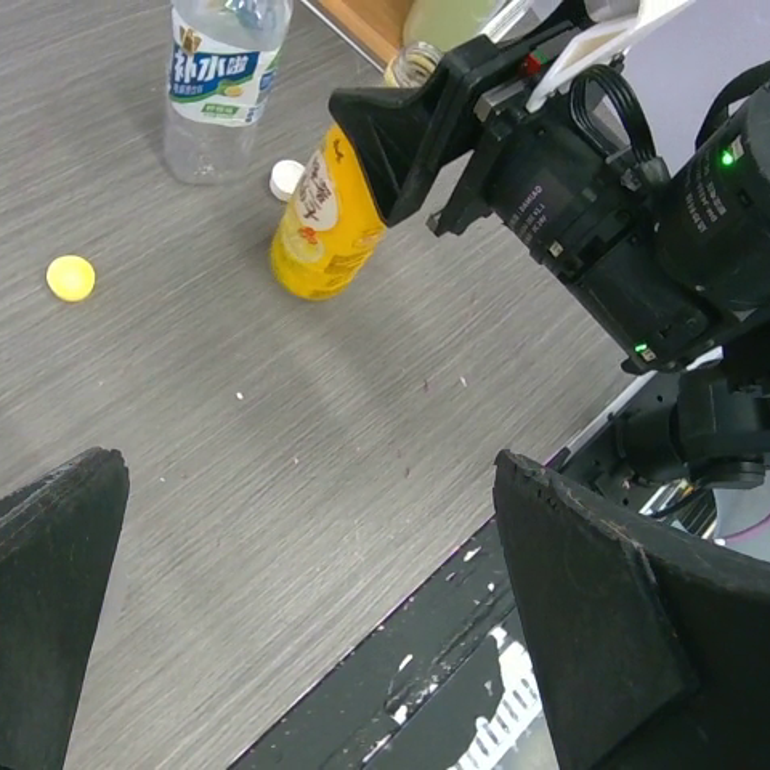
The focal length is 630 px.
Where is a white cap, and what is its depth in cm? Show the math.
Location: (284, 169)
Edge pixels: (274, 197), (292, 161)
Size in the image = √((292 − 274)² + (197 − 161)²) = 40 px
Actual size ≈ 3.3 cm
Depth = focal length × actual size / size in the image = 630 × 3.3 / 40 = 52.0 cm
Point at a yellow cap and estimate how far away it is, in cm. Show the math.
Location: (71, 273)
Edge pixels: (47, 278), (95, 278)
Size in the image = 95 − 47 = 48 px
Actual size ≈ 3.1 cm
Depth = focal length × actual size / size in the image = 630 × 3.1 / 48 = 40.7 cm
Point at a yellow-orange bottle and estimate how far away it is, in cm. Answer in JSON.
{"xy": [331, 228], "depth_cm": 40.8}
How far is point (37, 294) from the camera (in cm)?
43.3
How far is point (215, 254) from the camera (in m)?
0.481
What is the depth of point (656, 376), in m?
0.571
